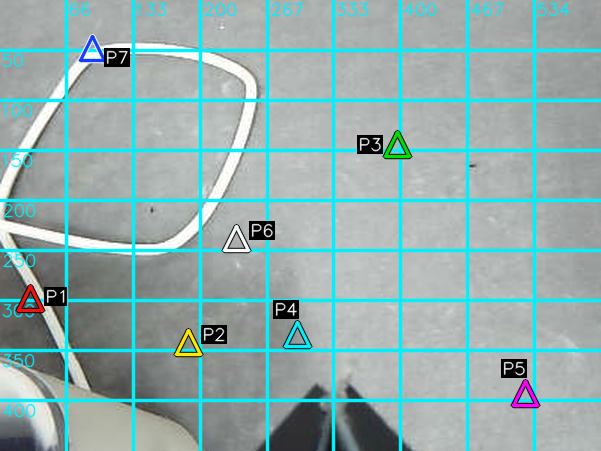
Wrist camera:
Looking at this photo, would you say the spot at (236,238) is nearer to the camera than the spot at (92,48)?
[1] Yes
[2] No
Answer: 1
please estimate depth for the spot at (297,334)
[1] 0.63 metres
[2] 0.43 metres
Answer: 2
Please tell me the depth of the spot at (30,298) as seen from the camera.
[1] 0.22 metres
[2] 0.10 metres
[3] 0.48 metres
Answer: 3
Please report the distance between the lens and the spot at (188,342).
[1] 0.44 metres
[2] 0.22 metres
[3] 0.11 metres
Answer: 1
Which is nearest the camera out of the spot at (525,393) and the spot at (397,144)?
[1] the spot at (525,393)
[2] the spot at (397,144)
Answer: 1
